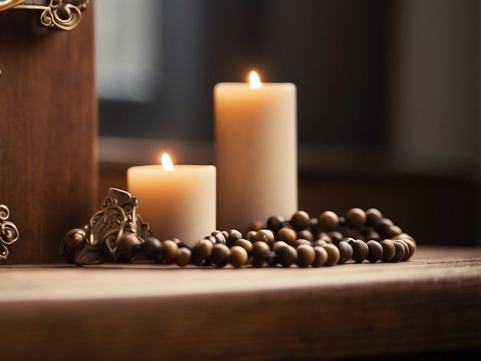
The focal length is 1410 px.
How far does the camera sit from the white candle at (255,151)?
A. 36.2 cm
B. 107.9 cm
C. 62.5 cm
B
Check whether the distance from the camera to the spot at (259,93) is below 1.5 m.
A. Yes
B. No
A
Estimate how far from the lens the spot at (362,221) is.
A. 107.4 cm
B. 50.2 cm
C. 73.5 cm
A
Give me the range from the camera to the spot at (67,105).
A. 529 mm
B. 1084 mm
B
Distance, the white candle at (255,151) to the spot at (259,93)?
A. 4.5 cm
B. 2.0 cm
A
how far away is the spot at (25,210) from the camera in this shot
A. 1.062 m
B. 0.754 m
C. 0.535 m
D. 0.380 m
A
